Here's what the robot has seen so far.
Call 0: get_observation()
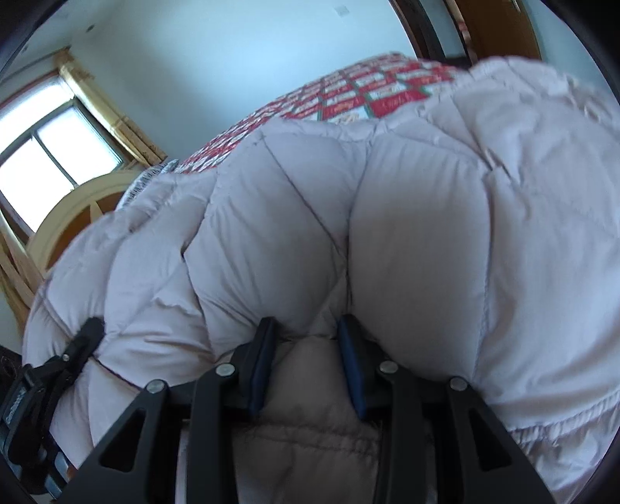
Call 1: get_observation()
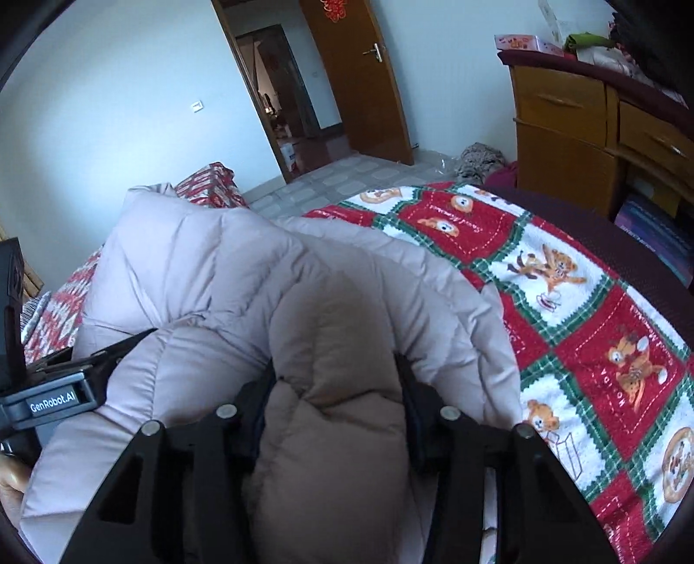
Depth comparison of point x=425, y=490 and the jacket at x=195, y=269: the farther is the jacket at x=195, y=269.
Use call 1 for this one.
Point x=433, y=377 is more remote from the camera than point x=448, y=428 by 3.6 cm.
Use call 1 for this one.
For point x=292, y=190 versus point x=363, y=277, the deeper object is point x=292, y=190.
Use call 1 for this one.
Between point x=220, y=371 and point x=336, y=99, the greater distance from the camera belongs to point x=336, y=99.
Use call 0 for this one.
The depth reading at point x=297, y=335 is 11.2 cm.
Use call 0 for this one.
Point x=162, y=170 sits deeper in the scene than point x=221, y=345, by 118.8 cm.
